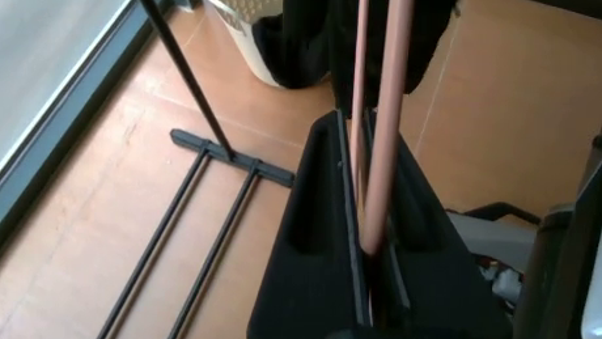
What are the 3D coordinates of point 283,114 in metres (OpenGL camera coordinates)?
(-0.053, 0.168, -1.293)

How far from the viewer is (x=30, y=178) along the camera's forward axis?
1.21m

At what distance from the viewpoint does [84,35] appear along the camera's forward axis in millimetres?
1320

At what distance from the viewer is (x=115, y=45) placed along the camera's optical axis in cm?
136.1

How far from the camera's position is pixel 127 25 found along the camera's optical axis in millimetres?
1386

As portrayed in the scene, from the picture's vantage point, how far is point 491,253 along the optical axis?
862 millimetres

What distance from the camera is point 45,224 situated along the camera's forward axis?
1.21 metres

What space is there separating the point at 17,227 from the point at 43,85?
410 millimetres

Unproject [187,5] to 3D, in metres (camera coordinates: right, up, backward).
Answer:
(-0.383, 0.556, -1.428)

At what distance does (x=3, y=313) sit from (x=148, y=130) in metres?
0.59

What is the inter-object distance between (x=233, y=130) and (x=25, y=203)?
0.60m

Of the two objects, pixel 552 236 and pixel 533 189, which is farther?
pixel 533 189

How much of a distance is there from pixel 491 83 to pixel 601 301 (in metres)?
1.15

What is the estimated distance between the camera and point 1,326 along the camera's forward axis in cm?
112.4

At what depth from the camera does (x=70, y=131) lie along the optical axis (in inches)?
49.88

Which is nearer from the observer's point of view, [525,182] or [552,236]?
[552,236]

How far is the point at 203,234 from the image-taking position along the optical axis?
1172mm

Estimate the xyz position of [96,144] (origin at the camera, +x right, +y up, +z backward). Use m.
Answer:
(-0.611, 0.076, -1.293)

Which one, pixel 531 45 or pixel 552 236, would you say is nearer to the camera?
pixel 552 236

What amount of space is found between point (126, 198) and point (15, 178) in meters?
0.31

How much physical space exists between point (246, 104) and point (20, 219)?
0.71 meters
